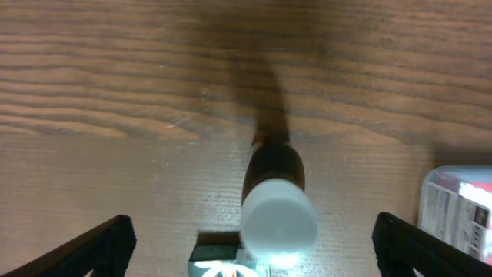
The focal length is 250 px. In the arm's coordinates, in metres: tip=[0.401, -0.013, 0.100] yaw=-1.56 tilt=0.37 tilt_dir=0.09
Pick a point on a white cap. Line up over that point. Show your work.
White cap: pixel (279, 215)
Spot straight below the gripper: (244, 227)
Gap right in the image ≈ 0.012 m
Gap up in the image ≈ 0.006 m
Image right, in the arm's axes = (cos(yaw), sin(yaw)) = (cos(-1.56), sin(-1.56)) = (0.011, -1.000)
Image up, in the arm's axes = (-sin(yaw), cos(yaw)) = (1.000, 0.011)
Move = gap right × image right + gap up × image up = 0.012 × (0.011, -1.000) + 0.006 × (1.000, 0.011) = (0.006, -0.012) m
Goal = tip + move = (0.401, -0.013) + (0.006, -0.012) = (0.407, -0.025) m
Distance to move = √(0.006² + (-0.012)²) = 0.013 m
Lined up already (within 0.02 m)? 0.013 < 0.02, so yes
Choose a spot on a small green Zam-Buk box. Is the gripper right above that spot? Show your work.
Small green Zam-Buk box: pixel (219, 258)
Spot straight below the gripper: (244, 227)
Gap right in the image ≈ -0.023 m
Gap up in the image ≈ -0.065 m
Image right, in the arm's axes = (cos(yaw), sin(yaw)) = (cos(-1.56), sin(-1.56)) = (0.011, -1.000)
Image up, in the arm's axes = (-sin(yaw), cos(yaw)) = (1.000, 0.011)
Move = gap right × image right + gap up × image up = -0.023 × (0.011, -1.000) + (-0.065) × (1.000, 0.011) = (-0.065, 0.022) m
Goal = tip + move = (0.401, -0.013) + (-0.065, 0.022) = (0.336, 0.009) m
Distance to move = √((-0.065)² + 0.022²) = 0.069 m
Lined up (within 0.02 m)? 0.069 ≥ 0.02, so no
